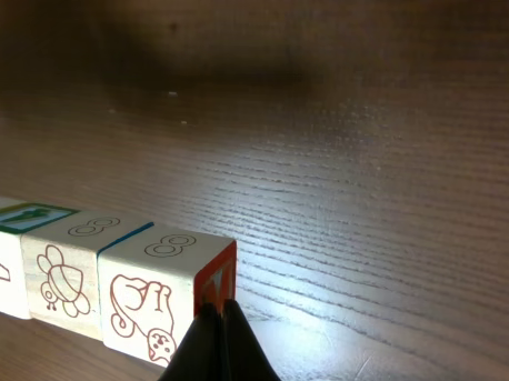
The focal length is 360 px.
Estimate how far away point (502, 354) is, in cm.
17.3
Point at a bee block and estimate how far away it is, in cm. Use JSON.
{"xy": [63, 246], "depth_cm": 11.0}
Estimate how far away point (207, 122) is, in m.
0.200
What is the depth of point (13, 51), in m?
0.238
